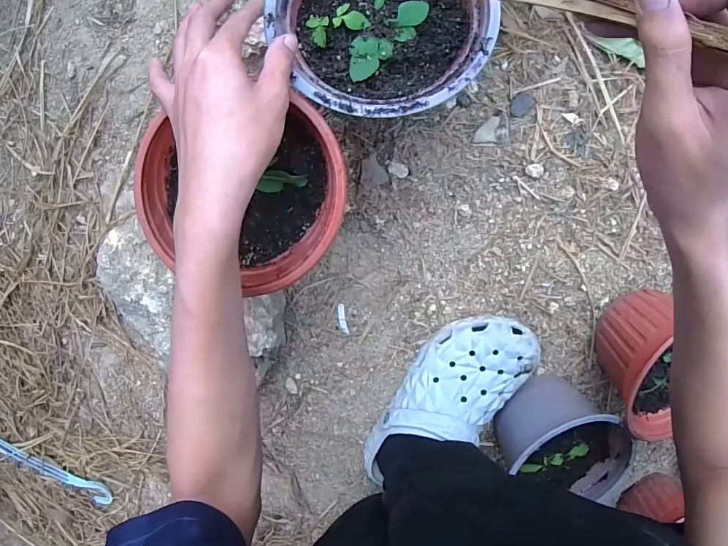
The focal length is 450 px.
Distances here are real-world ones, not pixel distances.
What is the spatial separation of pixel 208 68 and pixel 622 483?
87.9 centimetres

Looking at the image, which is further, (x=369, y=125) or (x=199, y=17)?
(x=369, y=125)

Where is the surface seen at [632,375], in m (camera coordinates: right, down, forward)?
(0.290, 0.116, 0.421)

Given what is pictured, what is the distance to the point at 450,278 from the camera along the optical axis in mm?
520

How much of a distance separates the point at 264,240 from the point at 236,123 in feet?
0.520

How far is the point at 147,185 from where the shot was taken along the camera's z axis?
1.104 feet

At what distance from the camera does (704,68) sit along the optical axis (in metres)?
0.145

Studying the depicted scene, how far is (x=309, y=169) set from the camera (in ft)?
1.224

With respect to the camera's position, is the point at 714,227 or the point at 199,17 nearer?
the point at 714,227

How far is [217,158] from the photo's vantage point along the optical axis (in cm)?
24.6

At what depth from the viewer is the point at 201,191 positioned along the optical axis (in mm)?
249

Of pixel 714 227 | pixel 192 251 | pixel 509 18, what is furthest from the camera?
pixel 509 18

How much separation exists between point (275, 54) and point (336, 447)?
1.658ft

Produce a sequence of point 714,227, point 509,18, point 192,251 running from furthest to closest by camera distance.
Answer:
point 509,18
point 192,251
point 714,227

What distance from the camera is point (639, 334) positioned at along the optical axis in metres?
0.432

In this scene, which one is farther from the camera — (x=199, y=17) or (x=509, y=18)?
(x=509, y=18)

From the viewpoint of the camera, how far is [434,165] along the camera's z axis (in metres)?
0.478

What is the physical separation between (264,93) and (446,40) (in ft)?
0.559

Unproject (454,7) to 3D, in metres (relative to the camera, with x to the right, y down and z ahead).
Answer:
(0.070, -0.225, 0.327)

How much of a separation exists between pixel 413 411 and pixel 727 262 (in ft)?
1.235

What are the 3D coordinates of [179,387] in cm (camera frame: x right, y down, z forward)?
(-13.2, 8.0, 29.4)

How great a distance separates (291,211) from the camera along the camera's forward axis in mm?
388

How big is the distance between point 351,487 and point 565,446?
0.315 meters
